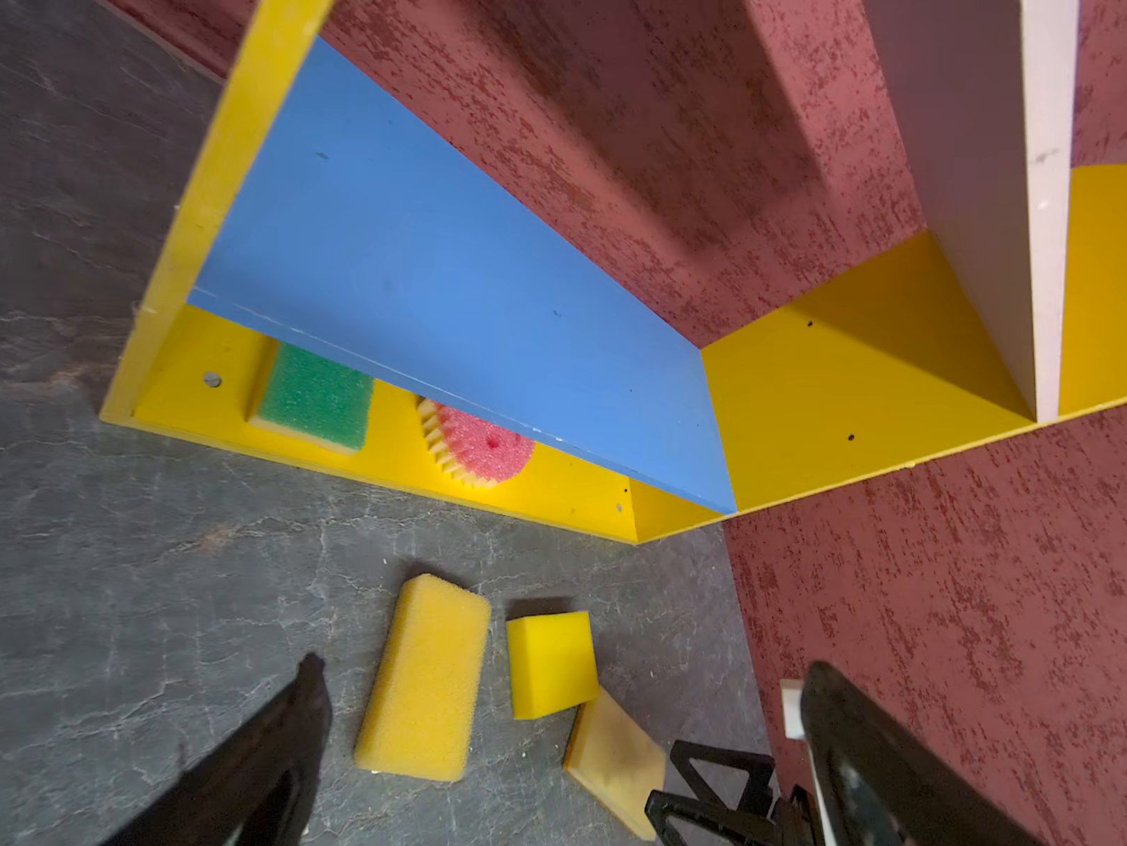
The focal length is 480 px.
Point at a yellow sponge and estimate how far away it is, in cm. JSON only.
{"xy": [413, 738], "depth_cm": 30.4}
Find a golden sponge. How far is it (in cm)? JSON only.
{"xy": [615, 759], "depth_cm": 42.8}
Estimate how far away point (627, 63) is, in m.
0.434
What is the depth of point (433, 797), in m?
0.325
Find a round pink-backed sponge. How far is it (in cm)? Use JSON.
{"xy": [484, 453], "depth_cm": 40.3}
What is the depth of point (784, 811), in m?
0.311
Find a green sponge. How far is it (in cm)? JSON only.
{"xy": [315, 395], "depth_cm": 32.9}
